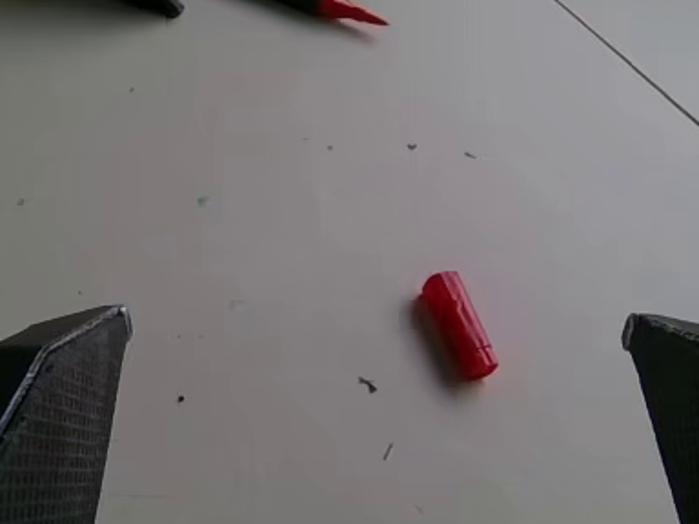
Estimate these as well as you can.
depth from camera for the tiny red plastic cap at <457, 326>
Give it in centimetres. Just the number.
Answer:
22.0
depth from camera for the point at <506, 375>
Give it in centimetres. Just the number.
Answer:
22.4
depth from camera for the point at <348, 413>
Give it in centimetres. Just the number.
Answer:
20.4
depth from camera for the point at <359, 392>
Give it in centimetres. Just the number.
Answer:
20.9
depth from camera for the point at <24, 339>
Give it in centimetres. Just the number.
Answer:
7.7
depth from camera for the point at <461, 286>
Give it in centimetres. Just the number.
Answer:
22.8
